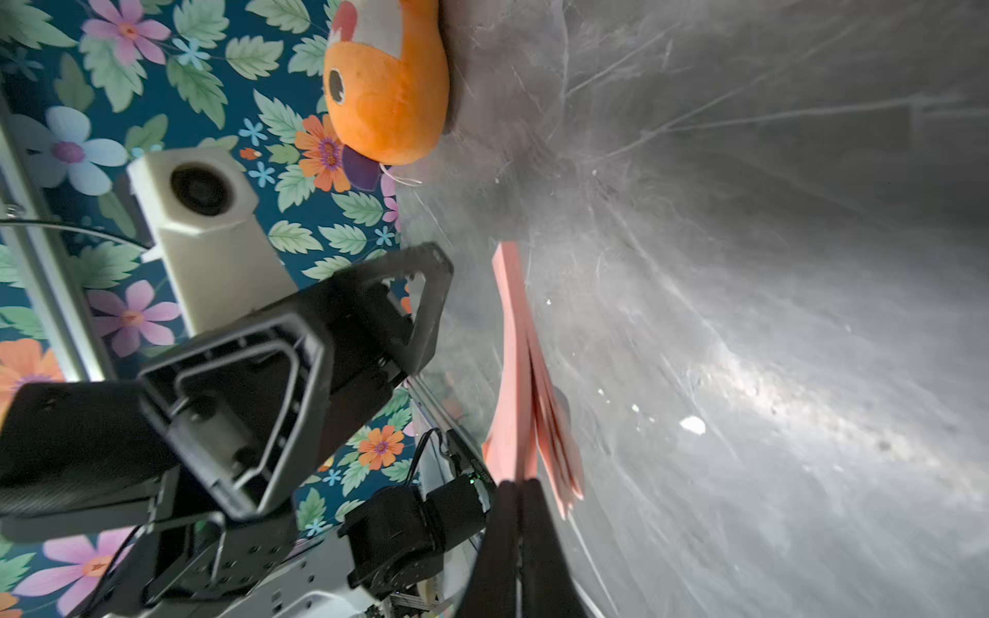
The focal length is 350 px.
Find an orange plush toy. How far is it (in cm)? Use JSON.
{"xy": [386, 78], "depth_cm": 25.8}
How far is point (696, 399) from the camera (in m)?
0.171
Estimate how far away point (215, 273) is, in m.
0.156
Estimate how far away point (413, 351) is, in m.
0.176
